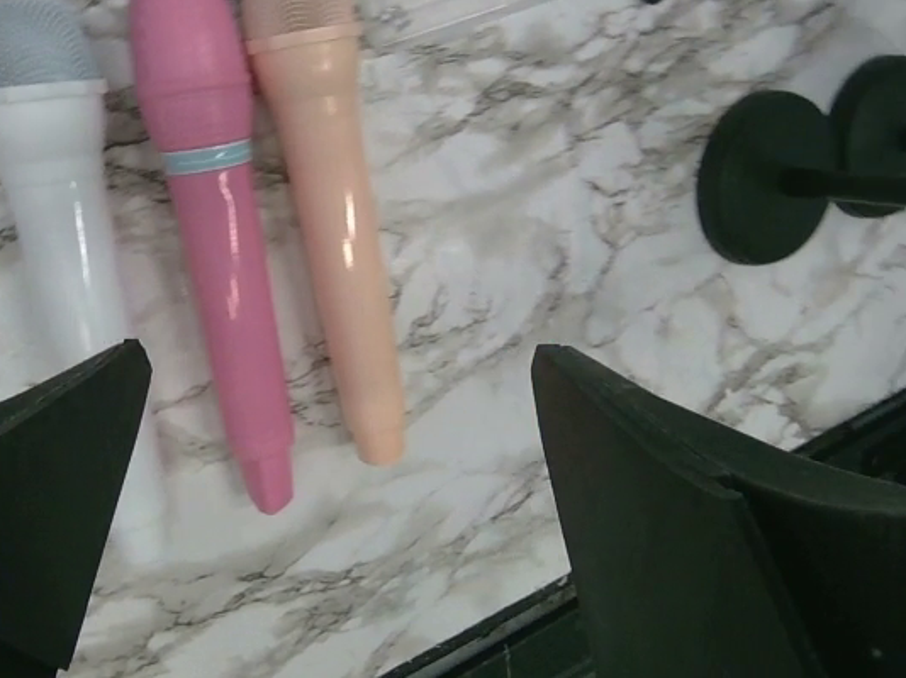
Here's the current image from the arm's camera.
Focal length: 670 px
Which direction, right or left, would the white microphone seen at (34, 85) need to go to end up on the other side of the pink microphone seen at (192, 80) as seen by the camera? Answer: right
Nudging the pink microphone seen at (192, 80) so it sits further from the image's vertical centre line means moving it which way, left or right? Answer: left
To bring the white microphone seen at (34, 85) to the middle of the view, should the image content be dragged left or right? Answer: right
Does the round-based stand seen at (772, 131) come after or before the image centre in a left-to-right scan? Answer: after
